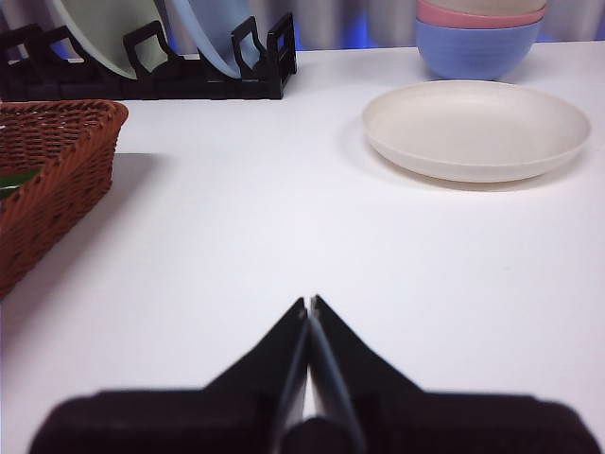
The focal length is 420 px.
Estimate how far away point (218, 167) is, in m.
0.411
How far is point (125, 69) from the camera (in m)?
0.563
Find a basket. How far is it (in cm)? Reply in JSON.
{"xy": [82, 151], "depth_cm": 30.9}
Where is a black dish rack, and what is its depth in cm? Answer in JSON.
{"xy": [43, 76], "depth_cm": 58.9}
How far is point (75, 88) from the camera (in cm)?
58.7
